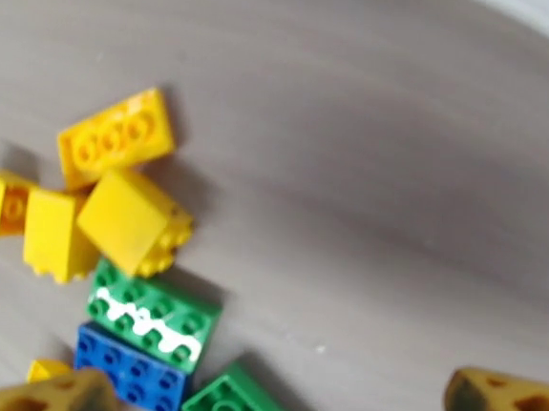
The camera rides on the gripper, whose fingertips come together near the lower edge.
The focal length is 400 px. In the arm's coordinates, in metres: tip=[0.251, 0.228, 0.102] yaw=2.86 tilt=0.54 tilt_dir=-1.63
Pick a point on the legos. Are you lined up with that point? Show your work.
Legos: pixel (117, 136)
Where the gripper would land: (317, 313)
Gap right in the picture ≈ -0.096 m
Gap up in the picture ≈ 0.086 m
Picture right, in the arm's axes = (cos(yaw), sin(yaw)) = (cos(2.86), sin(2.86)) = (-0.961, 0.278)
Picture up, in the arm's axes = (-sin(yaw), cos(yaw)) = (-0.278, -0.961)
Move = gap right × picture right + gap up × picture up = -0.096 × (-0.961, 0.278) + 0.086 × (-0.278, -0.961) = (0.068, -0.109) m
Target = tip + move = (0.251, 0.228) + (0.068, -0.109) = (0.319, 0.119) m
Distance to move = √(0.068² + (-0.109)²) = 0.128 m
Lined up (within 0.02 m)? 0.128 ≥ 0.02, so no
